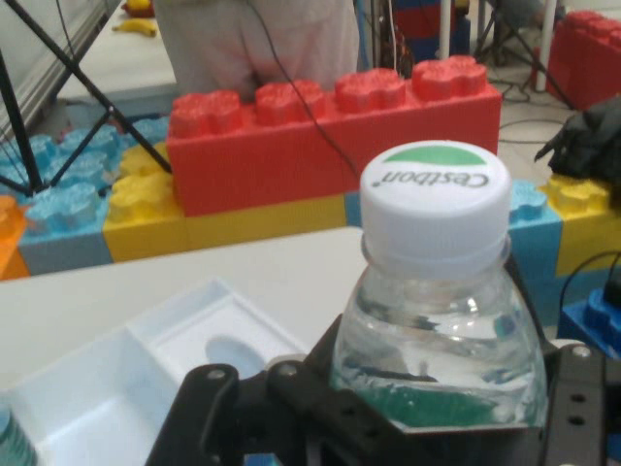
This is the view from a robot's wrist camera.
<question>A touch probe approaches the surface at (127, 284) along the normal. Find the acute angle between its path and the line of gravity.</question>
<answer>approx. 0°</answer>
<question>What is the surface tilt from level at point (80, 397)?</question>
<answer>approx. 89°</answer>
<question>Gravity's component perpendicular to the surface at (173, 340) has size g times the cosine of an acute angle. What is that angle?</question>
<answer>approx. 2°</answer>
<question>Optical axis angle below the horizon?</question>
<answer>approx. 33°</answer>
